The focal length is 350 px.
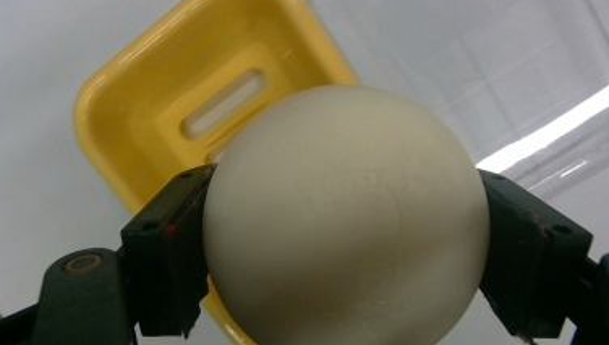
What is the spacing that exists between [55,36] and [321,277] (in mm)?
164

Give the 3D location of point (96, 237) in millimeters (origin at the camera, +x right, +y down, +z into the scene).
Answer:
(-101, 32, 169)

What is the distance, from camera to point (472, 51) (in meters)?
0.146

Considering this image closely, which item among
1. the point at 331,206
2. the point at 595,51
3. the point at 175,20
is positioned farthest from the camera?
the point at 595,51

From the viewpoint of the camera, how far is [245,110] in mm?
144

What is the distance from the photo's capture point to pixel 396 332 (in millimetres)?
66

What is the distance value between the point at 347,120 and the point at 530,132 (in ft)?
0.407

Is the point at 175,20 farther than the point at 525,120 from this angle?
No

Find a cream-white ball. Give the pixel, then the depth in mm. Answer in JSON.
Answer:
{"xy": [347, 227], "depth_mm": 63}

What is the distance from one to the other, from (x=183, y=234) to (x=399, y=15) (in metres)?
0.125

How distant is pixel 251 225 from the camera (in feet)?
0.217

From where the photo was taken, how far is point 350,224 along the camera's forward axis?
6.3 centimetres

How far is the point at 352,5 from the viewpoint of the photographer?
14.5 centimetres

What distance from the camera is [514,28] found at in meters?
0.144

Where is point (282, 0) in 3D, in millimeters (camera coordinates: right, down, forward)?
(-7, -54, 111)

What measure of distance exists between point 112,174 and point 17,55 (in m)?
0.087

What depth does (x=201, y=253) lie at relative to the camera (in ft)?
0.251

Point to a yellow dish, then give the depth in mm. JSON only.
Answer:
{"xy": [196, 106], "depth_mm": 144}

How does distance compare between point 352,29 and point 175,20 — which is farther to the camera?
point 352,29
